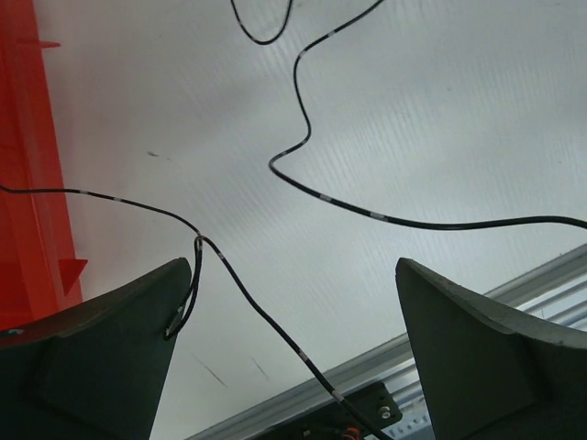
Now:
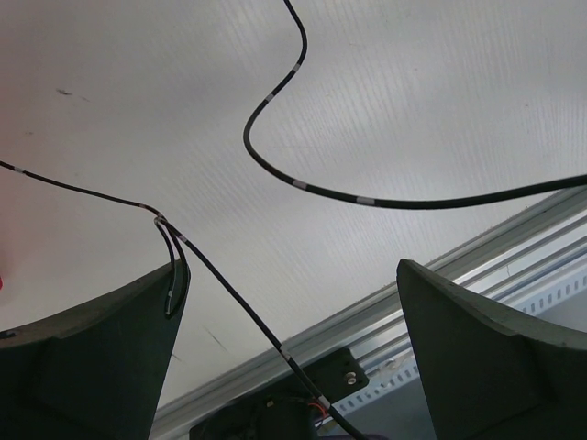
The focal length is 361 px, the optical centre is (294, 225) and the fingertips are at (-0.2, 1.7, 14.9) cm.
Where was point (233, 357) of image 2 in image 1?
[274, 387]
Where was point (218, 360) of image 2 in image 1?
[260, 388]
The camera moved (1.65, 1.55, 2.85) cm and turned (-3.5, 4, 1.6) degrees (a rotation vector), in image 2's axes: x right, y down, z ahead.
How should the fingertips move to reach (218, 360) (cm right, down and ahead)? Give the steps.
Match in image 1: (260, 388)
Lens distortion: small
Corrected for the turn = (260, 388) rotated by (3.5, -4, -1.6) degrees = (240, 365)
Shift in x = 240 − 218 = 22 px
Pixels from centre = 240 − 294 = -54 px
Depth = (focal length × move right − pixels from centre × move ahead) ÷ shift = (361 × 1.65 − (-54) × 2.85) ÷ 22 = (595.65 − (-153.9)) ÷ 22 = 749.55 ÷ 22 = 34.1 cm
Right of the camera = (x − centre x) × depth ÷ focal length = (218 − 294) × 34.1 ÷ 361 = -7.2 cm
Down from the camera = (y − centre y) × depth ÷ focal length = (360 − 225) × 34.1 ÷ 361 = 12.8 cm
From the fingertips = (right, down, depth) − fingertips = (-7.2, 12.8, 34.1) − (-0.2, 1.7, 14.9) = (-7.0, 11.1, 19.2) cm
If I closed now, would that point be between the fingertips? no
